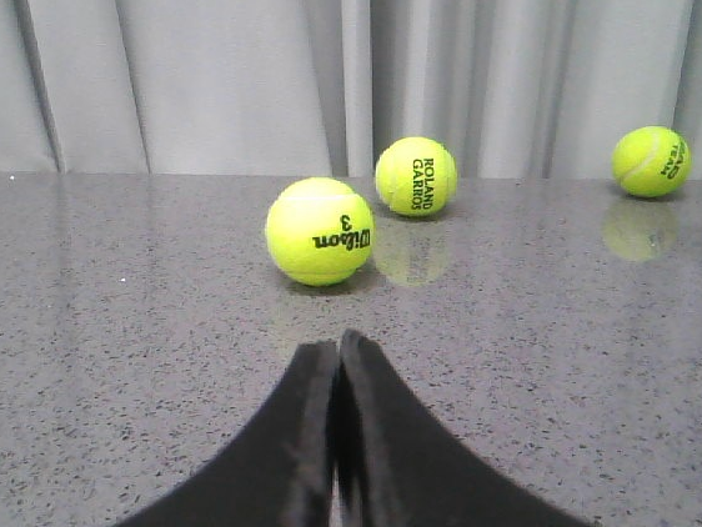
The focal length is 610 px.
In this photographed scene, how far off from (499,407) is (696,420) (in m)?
0.08

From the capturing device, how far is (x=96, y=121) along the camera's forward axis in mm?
631

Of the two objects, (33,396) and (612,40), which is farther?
(612,40)

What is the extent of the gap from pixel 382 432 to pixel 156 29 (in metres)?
0.61

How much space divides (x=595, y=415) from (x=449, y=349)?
7.7 centimetres

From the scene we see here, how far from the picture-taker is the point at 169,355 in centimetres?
31.5

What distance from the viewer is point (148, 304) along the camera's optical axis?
14.53 inches

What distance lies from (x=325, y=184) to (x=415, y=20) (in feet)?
1.03

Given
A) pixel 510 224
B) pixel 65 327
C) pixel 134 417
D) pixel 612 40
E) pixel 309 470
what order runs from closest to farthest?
pixel 309 470, pixel 134 417, pixel 65 327, pixel 510 224, pixel 612 40

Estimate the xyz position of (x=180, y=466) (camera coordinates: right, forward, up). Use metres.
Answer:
(-0.066, 0.240, -0.078)

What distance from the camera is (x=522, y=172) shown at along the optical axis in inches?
26.20

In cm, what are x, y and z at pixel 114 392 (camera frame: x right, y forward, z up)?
(-10.9, 28.5, -6.0)

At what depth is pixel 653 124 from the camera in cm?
63.8

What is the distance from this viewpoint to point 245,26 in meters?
0.60

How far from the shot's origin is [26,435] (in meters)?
0.26

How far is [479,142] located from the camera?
668 millimetres

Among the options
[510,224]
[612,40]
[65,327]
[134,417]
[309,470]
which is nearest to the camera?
[309,470]

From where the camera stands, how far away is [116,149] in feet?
2.12

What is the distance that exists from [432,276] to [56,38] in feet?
1.48

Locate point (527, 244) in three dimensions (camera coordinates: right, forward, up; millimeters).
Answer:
(134, 470, 15)

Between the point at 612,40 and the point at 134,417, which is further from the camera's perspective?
the point at 612,40

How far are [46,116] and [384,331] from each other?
48.8 cm

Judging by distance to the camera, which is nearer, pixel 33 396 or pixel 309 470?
pixel 309 470
